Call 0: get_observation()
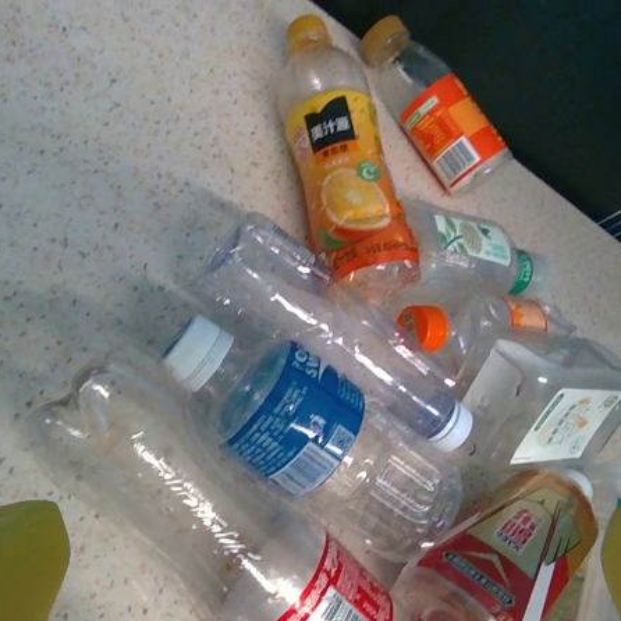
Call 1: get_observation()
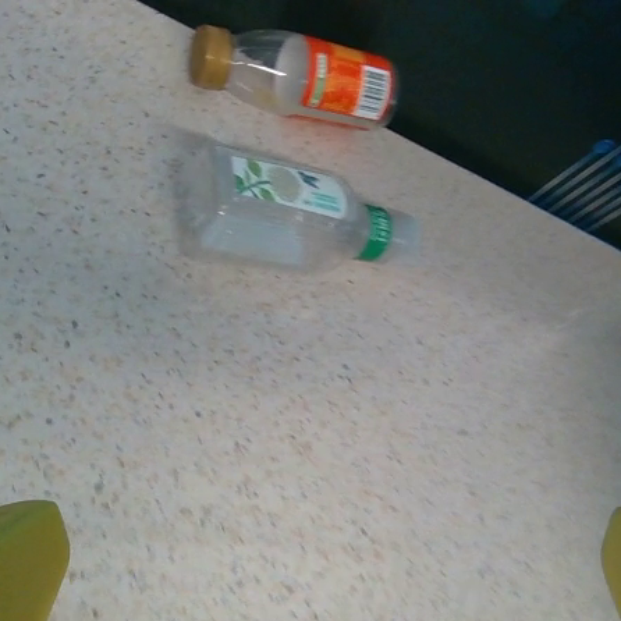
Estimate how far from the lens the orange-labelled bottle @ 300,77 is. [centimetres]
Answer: 38.8
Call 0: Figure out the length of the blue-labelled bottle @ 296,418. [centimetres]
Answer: 15.7
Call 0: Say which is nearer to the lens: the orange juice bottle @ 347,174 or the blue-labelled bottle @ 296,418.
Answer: blue-labelled bottle
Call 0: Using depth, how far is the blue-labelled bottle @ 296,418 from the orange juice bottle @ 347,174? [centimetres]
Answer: 16.2
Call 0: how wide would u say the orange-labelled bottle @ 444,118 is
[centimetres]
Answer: 5.8
